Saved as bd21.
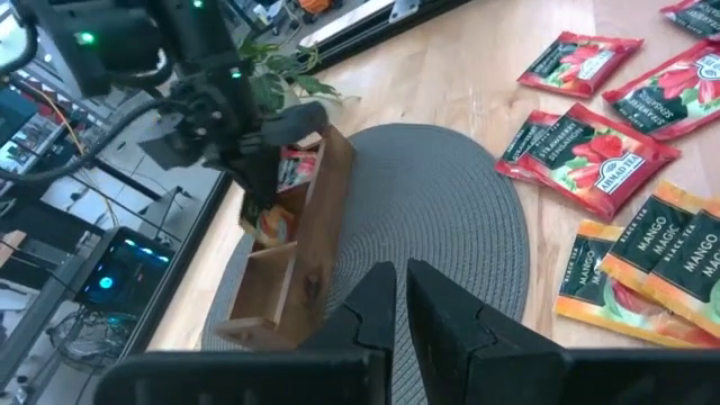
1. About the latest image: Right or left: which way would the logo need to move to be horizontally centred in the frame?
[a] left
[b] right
a
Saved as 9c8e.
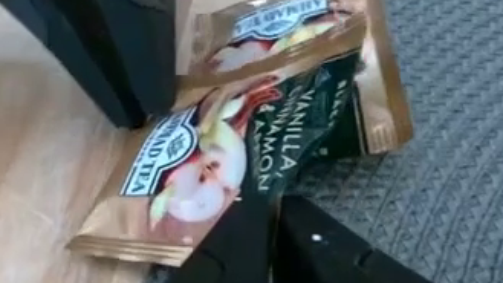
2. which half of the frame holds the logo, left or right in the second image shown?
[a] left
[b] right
a
